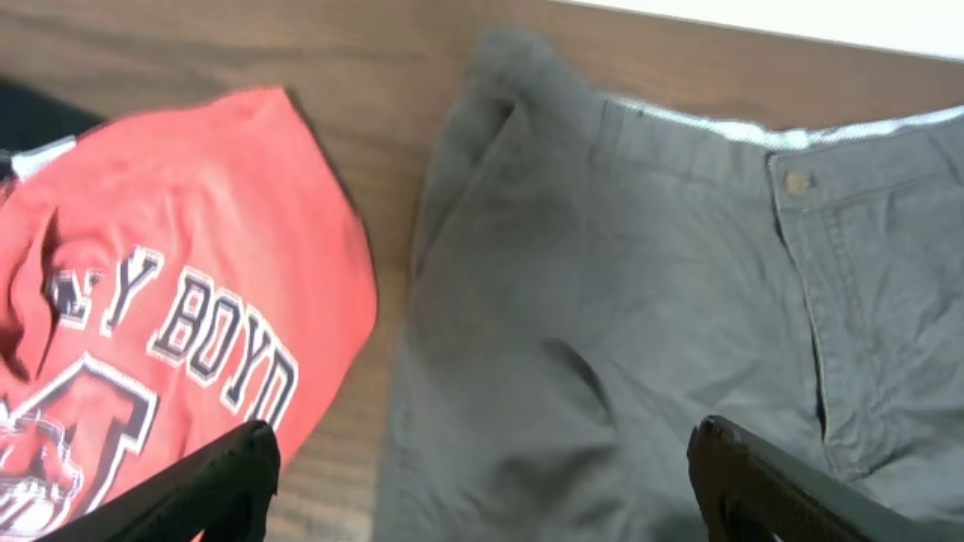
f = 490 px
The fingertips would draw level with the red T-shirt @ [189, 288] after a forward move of 15.5 cm.
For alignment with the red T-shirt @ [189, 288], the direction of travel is left.
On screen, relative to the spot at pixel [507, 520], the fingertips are higher.
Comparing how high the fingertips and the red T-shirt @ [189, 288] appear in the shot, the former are lower.
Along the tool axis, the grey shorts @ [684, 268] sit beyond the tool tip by 19.7 cm.
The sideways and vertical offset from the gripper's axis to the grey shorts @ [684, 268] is 12.1 cm to the right and 5.6 cm down.
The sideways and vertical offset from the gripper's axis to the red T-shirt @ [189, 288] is 15.6 cm to the left and 4.8 cm down.
